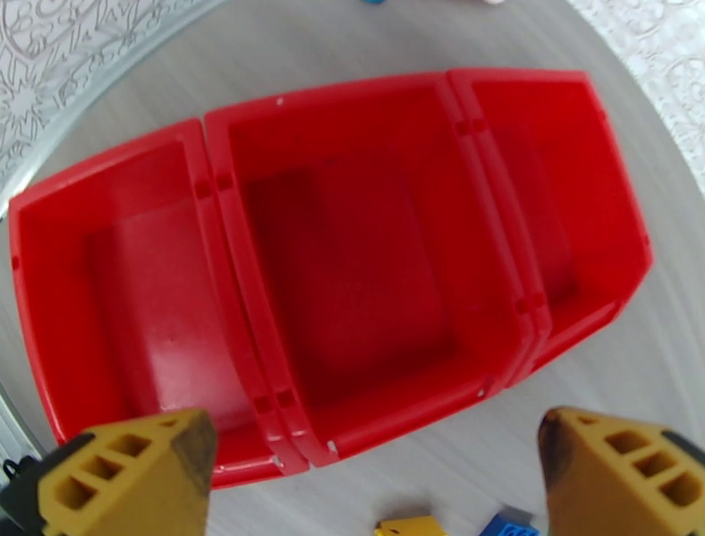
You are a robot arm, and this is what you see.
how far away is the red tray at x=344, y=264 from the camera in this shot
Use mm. about 228 millimetres
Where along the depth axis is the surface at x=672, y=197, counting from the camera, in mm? about 308 millimetres
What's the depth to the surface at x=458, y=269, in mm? about 204 millimetres
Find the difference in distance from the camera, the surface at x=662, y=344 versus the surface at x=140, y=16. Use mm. about 54 millimetres
